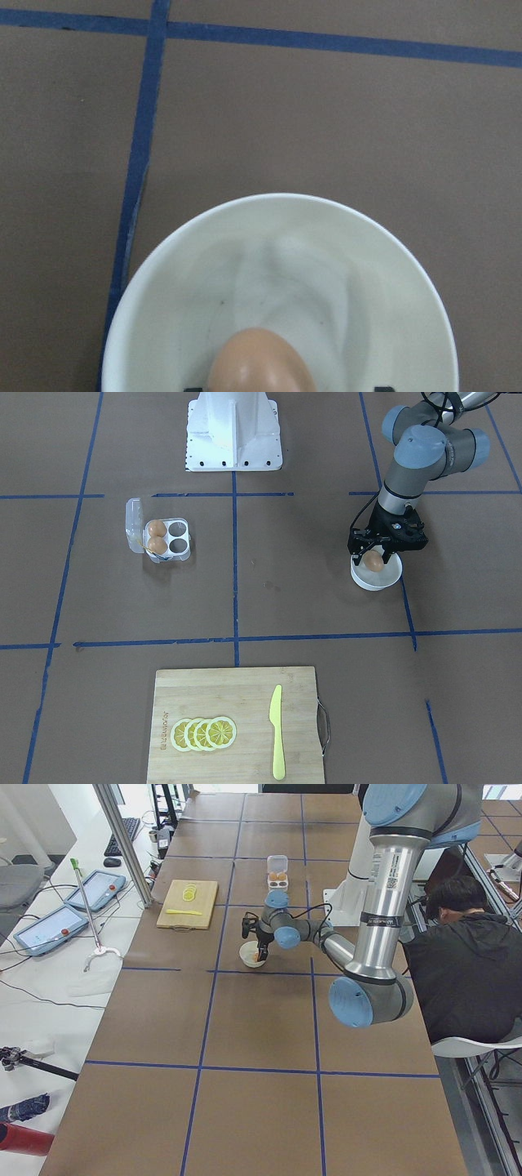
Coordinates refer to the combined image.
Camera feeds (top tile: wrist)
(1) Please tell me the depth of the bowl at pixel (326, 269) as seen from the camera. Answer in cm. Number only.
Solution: 17.3
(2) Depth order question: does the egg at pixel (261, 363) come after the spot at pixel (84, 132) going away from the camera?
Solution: no
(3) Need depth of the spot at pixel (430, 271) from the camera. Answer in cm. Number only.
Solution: 18.6
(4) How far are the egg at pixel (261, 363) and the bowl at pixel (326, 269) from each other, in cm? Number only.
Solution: 4.9
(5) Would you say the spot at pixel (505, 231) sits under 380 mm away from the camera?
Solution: yes
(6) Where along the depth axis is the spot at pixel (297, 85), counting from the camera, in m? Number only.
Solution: 0.200
